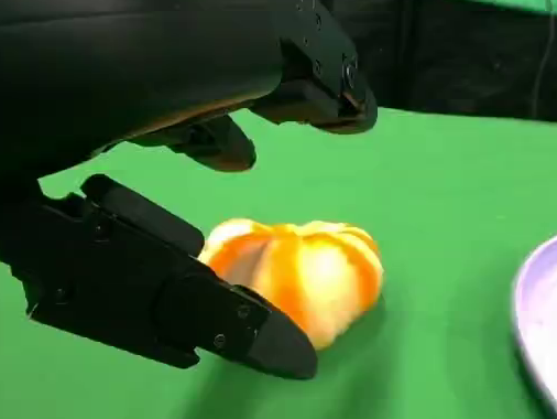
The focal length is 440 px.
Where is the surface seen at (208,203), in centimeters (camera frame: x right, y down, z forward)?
(-5.6, -0.5, 35.0)

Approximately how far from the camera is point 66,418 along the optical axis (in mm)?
197

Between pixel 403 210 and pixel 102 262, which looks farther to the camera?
pixel 403 210

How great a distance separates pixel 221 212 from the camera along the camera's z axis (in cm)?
33.8

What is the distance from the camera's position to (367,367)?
0.21m

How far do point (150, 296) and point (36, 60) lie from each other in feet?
0.18

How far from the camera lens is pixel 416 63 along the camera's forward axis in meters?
0.77

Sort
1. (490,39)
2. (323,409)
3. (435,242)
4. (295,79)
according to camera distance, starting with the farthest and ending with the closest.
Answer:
(490,39) → (435,242) → (323,409) → (295,79)

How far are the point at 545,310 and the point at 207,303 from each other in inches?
7.95

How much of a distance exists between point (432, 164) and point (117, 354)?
0.30 metres

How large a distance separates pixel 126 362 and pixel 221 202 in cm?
15.7

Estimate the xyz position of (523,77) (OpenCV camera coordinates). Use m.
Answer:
(0.411, -0.222, 0.710)

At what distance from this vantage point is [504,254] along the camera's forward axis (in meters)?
0.28

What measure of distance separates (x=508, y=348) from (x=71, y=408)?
21.6 centimetres

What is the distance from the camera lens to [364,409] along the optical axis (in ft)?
0.64

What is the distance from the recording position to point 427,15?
2.388ft

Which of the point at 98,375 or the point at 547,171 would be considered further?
the point at 547,171

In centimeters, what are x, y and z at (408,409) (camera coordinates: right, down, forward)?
(5.9, 9.1, 19.4)

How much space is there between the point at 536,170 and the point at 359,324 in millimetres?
256

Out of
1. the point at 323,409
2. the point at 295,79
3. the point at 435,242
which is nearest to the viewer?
the point at 295,79

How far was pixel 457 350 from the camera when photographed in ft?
0.72

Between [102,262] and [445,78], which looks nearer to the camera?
[102,262]

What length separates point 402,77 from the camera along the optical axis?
785mm
